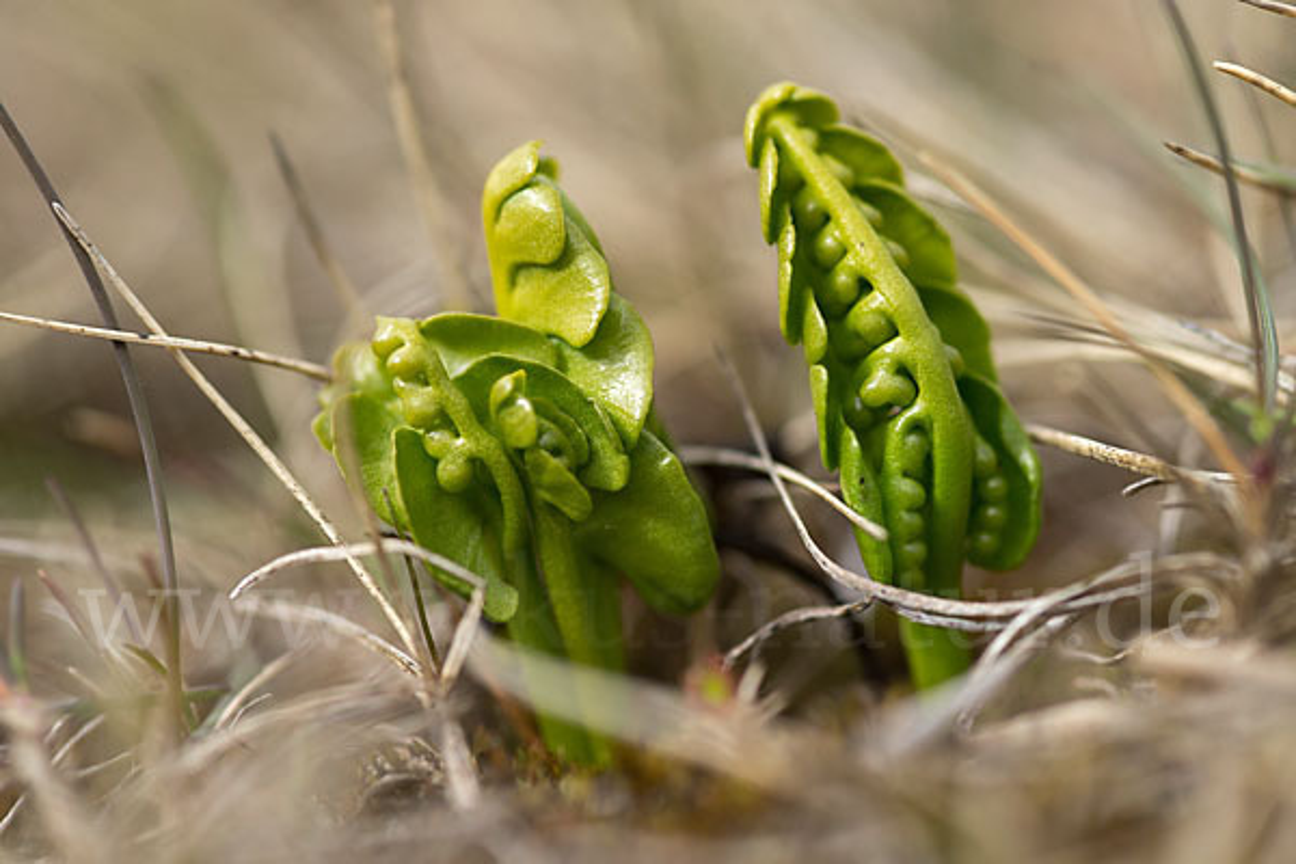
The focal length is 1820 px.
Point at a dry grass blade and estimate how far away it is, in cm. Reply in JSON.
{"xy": [945, 605], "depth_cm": 10.3}
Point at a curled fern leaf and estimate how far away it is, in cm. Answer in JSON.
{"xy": [893, 361], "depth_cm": 10.2}
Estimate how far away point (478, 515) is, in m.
0.106
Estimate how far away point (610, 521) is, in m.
0.106
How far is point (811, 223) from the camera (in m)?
0.104
